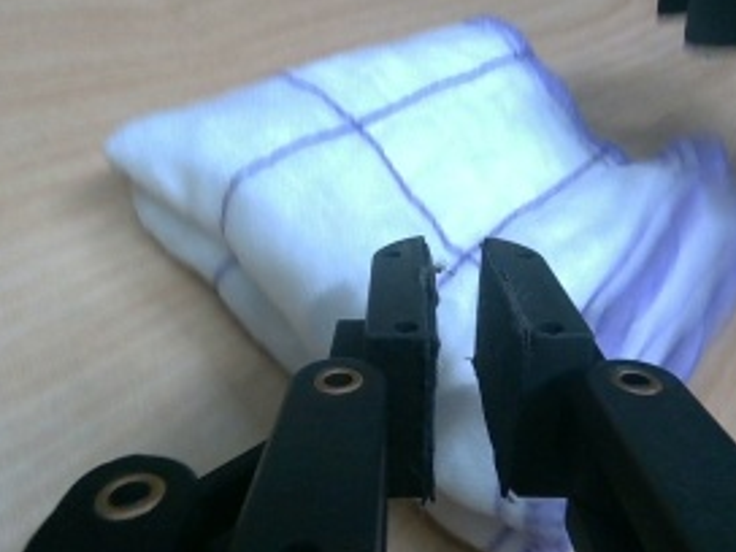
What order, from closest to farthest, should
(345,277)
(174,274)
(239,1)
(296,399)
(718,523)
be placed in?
(718,523) → (296,399) → (345,277) → (174,274) → (239,1)

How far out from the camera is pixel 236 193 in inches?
4.86

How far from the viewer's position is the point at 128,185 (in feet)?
0.513

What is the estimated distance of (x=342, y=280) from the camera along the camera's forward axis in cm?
11.8

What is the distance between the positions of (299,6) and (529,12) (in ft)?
0.407

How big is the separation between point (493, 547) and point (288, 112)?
10.6 cm

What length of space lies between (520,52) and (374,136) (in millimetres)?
84

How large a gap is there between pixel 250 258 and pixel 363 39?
14.0cm

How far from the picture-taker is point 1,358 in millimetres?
122

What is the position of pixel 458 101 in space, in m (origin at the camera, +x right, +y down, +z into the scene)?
(0.027, -0.052, 0.172)

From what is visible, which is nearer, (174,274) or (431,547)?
(431,547)

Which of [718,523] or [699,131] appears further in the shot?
[699,131]

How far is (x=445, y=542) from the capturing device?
0.123m

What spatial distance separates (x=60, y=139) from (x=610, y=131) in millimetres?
202

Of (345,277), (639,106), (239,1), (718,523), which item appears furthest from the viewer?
(639,106)

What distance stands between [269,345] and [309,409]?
0.072 meters

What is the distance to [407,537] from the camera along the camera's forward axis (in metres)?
0.122

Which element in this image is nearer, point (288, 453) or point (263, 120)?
point (288, 453)

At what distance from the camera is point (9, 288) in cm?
13.2

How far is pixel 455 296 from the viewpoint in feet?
0.405

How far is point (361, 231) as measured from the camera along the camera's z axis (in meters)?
0.129

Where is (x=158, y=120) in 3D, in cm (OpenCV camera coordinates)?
(-4.8, -3.6, 13.7)

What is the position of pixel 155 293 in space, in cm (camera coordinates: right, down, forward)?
(-5.0, 0.4, 14.0)
